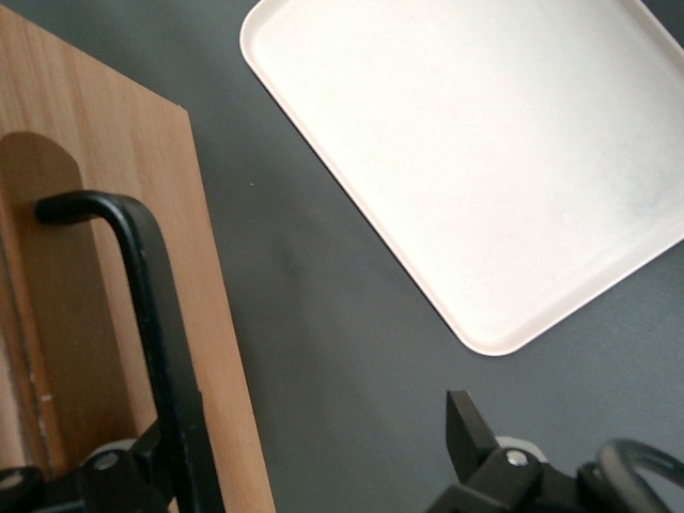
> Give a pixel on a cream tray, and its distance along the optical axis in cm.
(470,160), 35.4 cm
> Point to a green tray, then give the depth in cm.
not found
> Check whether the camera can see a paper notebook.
no
